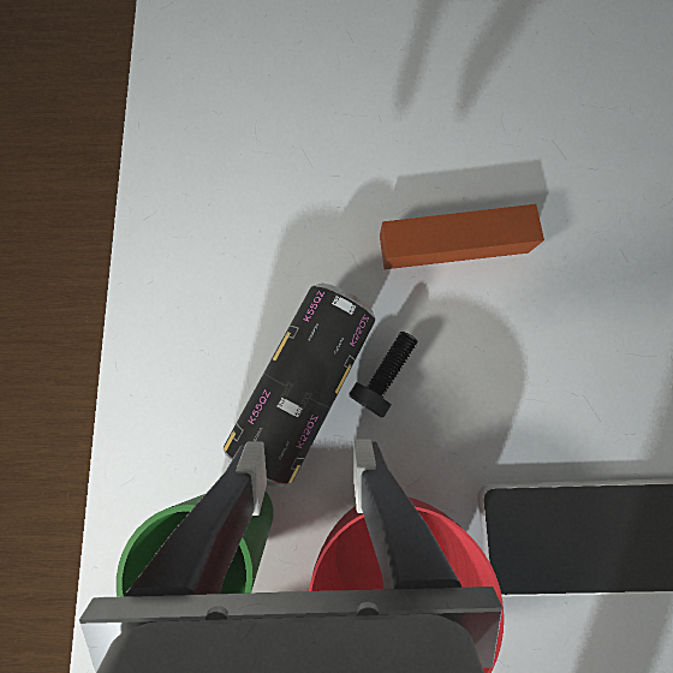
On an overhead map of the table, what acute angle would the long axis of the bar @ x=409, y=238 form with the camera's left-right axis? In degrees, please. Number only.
6
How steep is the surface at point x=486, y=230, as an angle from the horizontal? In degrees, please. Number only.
0
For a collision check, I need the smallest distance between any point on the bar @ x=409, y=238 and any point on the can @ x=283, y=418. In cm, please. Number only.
4.3
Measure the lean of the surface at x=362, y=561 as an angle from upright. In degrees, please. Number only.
90
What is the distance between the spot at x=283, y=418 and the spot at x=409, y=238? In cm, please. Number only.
16.1
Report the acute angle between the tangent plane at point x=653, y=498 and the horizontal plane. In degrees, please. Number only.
0
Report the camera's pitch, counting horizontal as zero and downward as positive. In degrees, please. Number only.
80
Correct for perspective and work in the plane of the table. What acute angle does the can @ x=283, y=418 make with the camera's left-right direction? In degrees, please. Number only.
63
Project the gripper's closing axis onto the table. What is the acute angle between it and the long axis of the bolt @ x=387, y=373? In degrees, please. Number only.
56
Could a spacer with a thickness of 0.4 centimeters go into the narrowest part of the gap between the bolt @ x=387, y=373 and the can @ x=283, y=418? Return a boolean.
True
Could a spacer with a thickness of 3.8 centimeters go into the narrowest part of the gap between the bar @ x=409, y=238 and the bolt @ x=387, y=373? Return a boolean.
True
